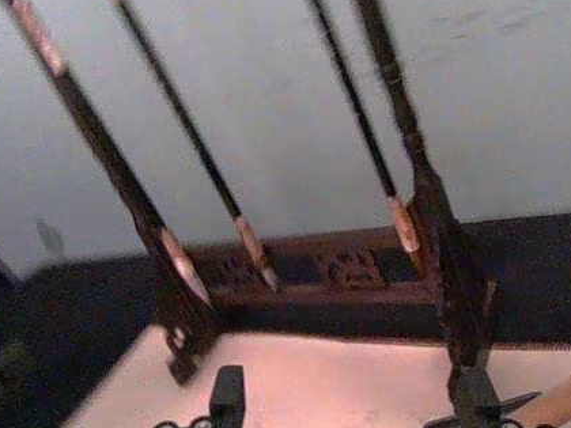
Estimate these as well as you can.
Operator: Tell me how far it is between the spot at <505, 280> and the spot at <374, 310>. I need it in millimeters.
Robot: about 107 mm
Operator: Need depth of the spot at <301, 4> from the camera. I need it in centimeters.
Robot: about 45.0 cm
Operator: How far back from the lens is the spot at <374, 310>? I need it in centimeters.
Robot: about 44.0 cm
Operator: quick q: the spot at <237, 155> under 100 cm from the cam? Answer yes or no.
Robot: yes
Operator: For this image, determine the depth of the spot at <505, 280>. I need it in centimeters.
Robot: about 40.5 cm
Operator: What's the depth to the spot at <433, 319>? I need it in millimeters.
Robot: about 399 mm
